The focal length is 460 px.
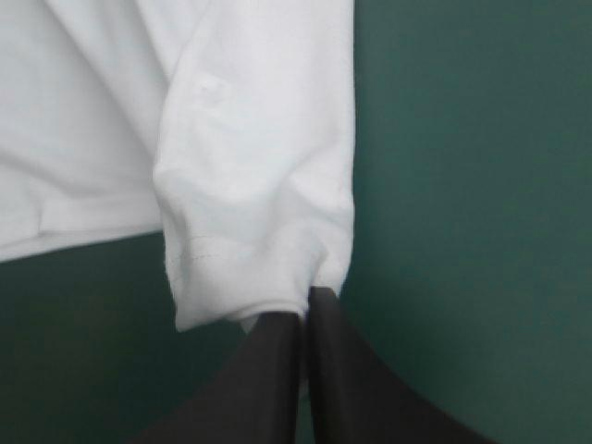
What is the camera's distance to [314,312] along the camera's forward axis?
0.104m

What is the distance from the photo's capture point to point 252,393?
72mm

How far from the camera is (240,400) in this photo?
70mm

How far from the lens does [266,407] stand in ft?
0.224

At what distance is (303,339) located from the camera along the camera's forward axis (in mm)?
111

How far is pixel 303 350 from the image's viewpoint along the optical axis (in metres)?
0.113

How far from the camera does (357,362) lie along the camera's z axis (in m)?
0.082

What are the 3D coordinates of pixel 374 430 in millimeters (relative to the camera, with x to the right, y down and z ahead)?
(11, 31, 61)

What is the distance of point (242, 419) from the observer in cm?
6.5

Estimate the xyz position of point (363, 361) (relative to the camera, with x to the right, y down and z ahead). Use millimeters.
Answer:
(12, 29, 83)

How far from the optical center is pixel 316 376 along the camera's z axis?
0.093m

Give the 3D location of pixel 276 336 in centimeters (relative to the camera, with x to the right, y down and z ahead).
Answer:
(-0.4, 2.7, 9.2)

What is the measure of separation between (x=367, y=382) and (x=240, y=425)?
2.3 cm

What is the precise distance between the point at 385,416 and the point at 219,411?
0.94 inches
